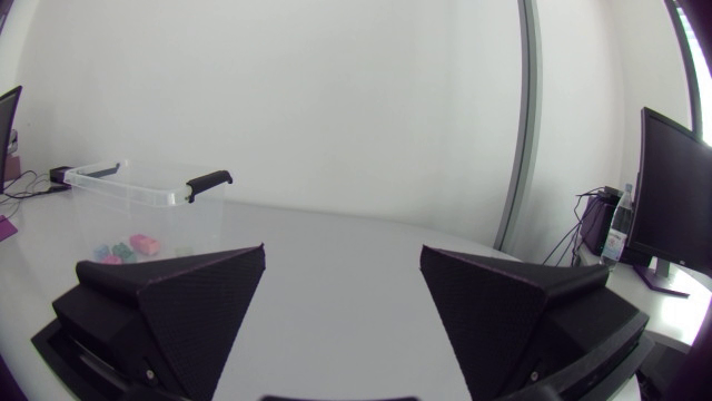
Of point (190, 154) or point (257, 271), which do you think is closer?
point (257, 271)

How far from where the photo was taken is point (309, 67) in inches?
28.16

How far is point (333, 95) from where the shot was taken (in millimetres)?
739

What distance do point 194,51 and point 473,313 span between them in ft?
3.185

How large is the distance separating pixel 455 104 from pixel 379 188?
0.388 m

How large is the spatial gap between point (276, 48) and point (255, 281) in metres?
0.784

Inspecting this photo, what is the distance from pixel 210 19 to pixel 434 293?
981 mm

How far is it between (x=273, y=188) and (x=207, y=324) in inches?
29.42

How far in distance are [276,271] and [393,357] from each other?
0.841 ft

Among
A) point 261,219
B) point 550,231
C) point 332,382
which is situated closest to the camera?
point 332,382

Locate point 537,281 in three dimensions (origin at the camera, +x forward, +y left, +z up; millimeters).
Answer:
(46, -48, -23)

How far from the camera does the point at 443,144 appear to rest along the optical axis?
79.1 cm

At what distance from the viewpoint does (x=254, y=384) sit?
0.629 feet

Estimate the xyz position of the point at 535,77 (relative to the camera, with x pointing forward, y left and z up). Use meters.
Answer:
(0.494, -0.513, 0.298)

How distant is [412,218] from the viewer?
2.746 feet

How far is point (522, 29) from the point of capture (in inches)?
19.22

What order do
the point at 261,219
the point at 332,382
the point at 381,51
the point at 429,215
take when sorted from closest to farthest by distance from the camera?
the point at 332,382, the point at 261,219, the point at 381,51, the point at 429,215

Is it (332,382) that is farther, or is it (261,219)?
(261,219)

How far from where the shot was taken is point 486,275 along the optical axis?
6.4 cm

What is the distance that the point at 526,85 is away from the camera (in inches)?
20.97

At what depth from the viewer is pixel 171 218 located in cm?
23.8

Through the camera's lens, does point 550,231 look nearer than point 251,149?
No

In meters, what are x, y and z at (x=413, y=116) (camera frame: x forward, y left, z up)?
(0.767, -0.215, 0.227)
